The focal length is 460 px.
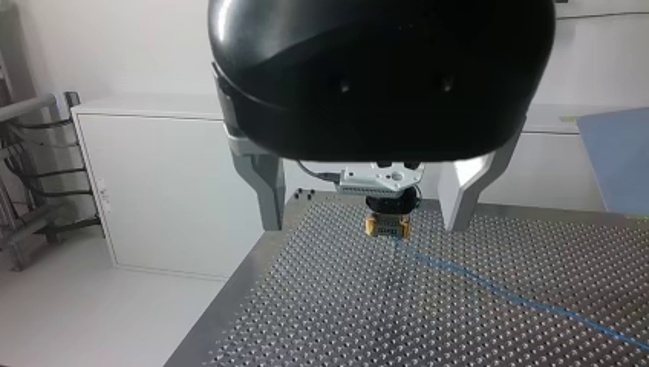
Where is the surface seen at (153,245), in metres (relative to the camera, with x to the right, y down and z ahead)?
(-0.730, 0.197, 1.935)

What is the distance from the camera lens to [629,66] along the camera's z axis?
146.4cm

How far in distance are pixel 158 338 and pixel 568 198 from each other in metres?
1.461

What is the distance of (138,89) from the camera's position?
1.865 meters

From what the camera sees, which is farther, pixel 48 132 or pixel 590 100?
pixel 48 132

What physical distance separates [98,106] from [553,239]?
1595 mm

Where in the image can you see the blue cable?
[496,288]

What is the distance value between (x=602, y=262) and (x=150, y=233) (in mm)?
1634

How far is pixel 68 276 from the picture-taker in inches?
79.79

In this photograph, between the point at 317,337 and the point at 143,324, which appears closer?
the point at 317,337

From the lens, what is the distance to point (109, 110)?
1.688 metres

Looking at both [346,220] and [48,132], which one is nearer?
[346,220]

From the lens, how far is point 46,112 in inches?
78.34

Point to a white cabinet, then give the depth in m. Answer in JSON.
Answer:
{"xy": [167, 199], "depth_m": 1.808}

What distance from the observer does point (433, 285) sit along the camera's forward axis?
74.3 cm

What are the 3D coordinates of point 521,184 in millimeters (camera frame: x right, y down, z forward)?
(604, -44, 1472)

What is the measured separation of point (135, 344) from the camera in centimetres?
164.0

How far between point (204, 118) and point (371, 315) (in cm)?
114.6

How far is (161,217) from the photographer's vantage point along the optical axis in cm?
185.7
